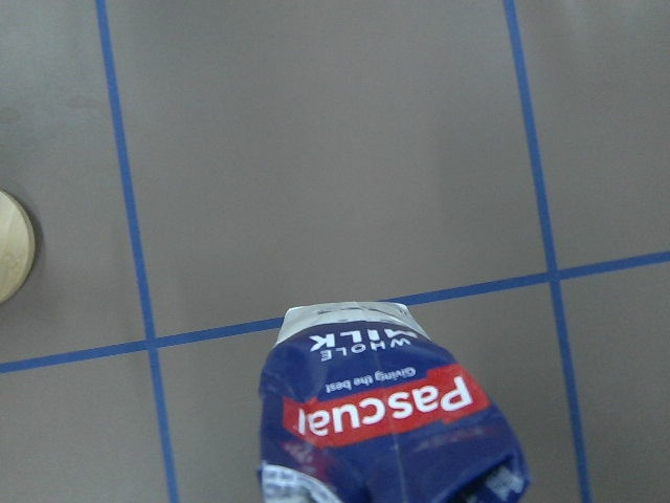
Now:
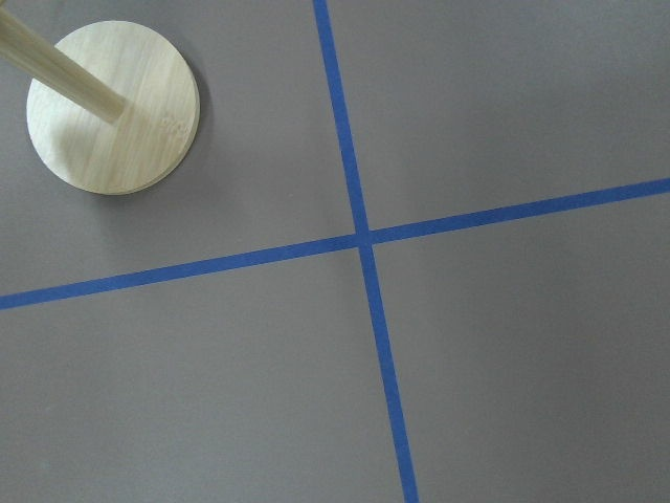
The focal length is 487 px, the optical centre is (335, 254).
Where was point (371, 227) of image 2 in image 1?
[157, 335]
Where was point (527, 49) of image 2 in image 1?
[270, 208]
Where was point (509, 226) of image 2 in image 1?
[254, 337]
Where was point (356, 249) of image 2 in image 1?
[146, 351]
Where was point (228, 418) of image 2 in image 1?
[55, 471]
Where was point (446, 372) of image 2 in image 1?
[208, 440]
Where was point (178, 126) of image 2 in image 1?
[16, 263]
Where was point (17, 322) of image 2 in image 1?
out of view
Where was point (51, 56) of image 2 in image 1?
out of view
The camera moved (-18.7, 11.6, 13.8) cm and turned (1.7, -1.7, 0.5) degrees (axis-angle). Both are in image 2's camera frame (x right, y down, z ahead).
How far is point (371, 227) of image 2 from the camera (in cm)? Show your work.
In image 1: (157, 335)
Lens distortion: small
Without the rotation = (157, 335) rotated by (-1.7, 1.7, -0.5) degrees = (173, 350)
Disparity in x = 173 - 371 = -198 px
Pixels from centre = 173 - 335 = -162 px
Depth = (focal length * move right - pixels from centre * move ahead) / disparity = (487 * (-18.7) - (-162) * 13.8) / (-198) = (-9106.9 - (-2235.6)) / (-198) = -6871.3 / (-198) = 34.7 cm
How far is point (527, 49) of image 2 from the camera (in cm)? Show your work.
In image 1: (270, 208)
Lens distortion: small
Without the rotation = (270, 208) rotated by (-1.7, 1.7, -0.5) degrees = (284, 223)
Disparity in x = 284 - 527 = -243 px
Pixels from centre = 284 - 335 = -51 px
Depth = (focal length * move right - pixels from centre * move ahead) / disparity = (487 * (-18.7) - (-51) * 13.8) / (-243) = (-9106.9 - (-703.8)) / (-243) = -8403.1 / (-243) = 34.6 cm
